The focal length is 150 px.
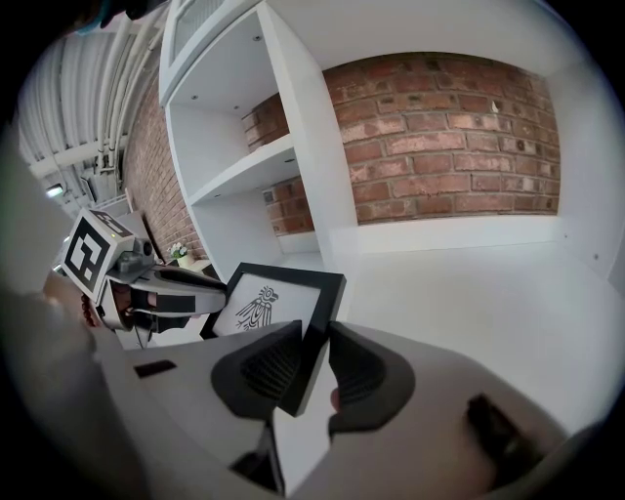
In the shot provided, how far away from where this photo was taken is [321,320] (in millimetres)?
114

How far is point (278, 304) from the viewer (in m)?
0.133

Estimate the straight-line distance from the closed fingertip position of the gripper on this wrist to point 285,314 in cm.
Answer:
3.0

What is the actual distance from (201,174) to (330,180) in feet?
0.954

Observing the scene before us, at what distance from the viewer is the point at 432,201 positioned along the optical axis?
14.08 inches

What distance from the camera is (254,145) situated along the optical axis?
1.501ft

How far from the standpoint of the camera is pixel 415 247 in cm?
34.9

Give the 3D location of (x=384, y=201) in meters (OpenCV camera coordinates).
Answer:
(0.201, -0.141, 0.409)

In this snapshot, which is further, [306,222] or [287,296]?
[306,222]

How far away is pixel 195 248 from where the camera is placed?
92.7 centimetres

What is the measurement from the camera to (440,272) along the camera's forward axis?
0.250 meters

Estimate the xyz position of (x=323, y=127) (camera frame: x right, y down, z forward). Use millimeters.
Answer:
(10, -182, 185)

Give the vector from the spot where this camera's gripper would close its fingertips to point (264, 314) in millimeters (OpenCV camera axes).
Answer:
(-45, 12, 27)

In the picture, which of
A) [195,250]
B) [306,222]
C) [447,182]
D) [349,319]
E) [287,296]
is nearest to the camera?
[287,296]

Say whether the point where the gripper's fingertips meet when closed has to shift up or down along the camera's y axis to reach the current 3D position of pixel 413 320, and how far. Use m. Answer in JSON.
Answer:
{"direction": "down", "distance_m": 0.054}

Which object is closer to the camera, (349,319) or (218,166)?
(349,319)

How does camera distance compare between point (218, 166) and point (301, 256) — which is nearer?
point (218, 166)

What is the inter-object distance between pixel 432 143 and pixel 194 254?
4.848ft

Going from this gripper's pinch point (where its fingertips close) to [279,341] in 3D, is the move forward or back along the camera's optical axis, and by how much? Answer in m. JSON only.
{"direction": "back", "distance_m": 0.028}

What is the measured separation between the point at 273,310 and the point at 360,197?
1.330 feet

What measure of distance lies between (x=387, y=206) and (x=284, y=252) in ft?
1.205

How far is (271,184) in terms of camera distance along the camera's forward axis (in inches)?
15.72

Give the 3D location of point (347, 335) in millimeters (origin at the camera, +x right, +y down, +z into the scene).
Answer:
(19, 54, 84)

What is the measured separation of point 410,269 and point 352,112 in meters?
0.442

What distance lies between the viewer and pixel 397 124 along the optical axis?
0.986ft

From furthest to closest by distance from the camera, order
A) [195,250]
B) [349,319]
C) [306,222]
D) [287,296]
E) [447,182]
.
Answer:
1. [195,250]
2. [306,222]
3. [447,182]
4. [349,319]
5. [287,296]

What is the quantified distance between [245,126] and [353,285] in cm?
64.7
